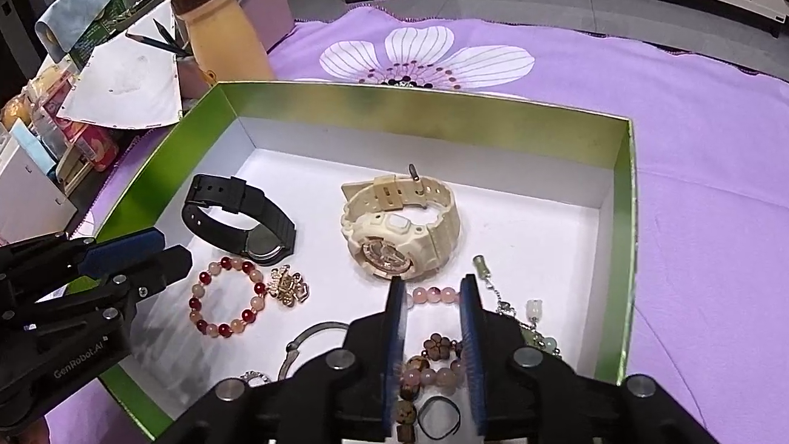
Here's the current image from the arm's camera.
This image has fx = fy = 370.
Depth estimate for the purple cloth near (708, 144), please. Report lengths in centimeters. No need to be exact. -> It's 24 cm away.
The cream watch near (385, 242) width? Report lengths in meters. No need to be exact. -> About 0.06 m.
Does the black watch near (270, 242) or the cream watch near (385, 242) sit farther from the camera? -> It would be the black watch.
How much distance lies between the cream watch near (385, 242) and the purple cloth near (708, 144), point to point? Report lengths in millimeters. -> roughly 257 mm
